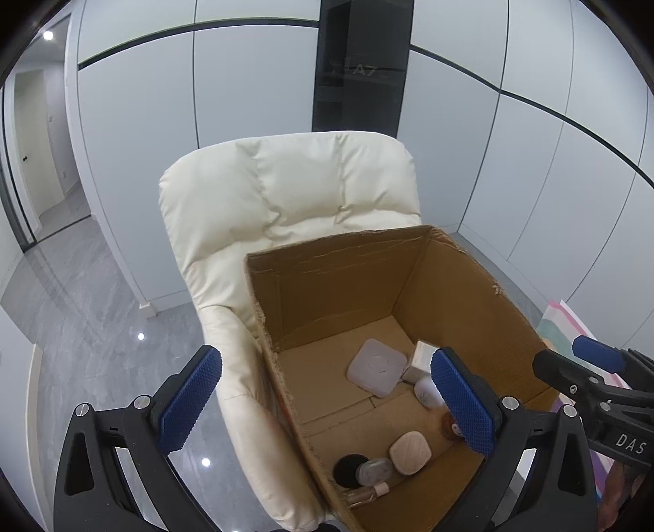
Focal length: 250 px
How much distance separates the camera from the pink rounded case near <410, 453>?
A: 90.7 cm B: 50.7 cm C: 15.9 cm D: 28.4 cm
Answer: D
From the camera, how far is the small white carton near <421, 360>?
A: 36.2 cm B: 18.2 cm C: 9.2 cm D: 4.6 cm
Answer: A
What's the z-distance of the open cardboard box near <408, 311> from the camera?
A: 44.6 cm B: 64.4 cm C: 93.0 cm D: 30.9 cm
Answer: A
So how far away from us is the point at <145, 398> in this picture?
A: 6.1 cm B: 3.2 cm
Answer: A
what depth is the pale square compact near <377, 368> at
A: 7.8 cm B: 37.6 cm C: 22.3 cm D: 13.2 cm
Answer: B
Can you tell how far the black disc near <346, 471> is from the camera?
A: 26.7 cm B: 18.7 cm
Answer: A
Work out whether the point at <377, 416> or the cream padded armchair near <287, 195> is the more distant one.
A: the point at <377, 416> B: the cream padded armchair near <287, 195>
Answer: B
